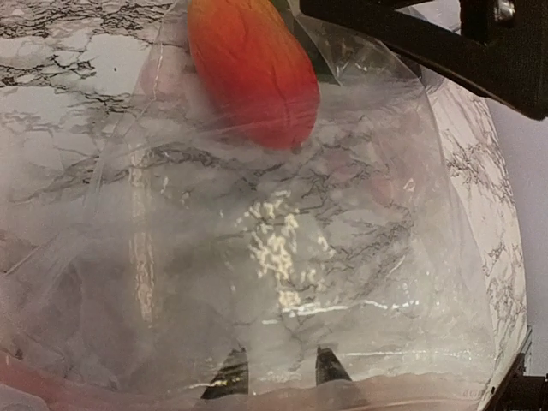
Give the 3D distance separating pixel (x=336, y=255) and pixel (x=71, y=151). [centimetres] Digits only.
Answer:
15.1
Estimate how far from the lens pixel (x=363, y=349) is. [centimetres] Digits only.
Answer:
16.5
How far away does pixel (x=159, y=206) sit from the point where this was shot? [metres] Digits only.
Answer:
0.121
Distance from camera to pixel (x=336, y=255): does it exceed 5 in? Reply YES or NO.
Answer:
YES
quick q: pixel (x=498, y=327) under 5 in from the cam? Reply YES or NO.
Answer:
NO
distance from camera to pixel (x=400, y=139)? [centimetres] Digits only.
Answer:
23.3
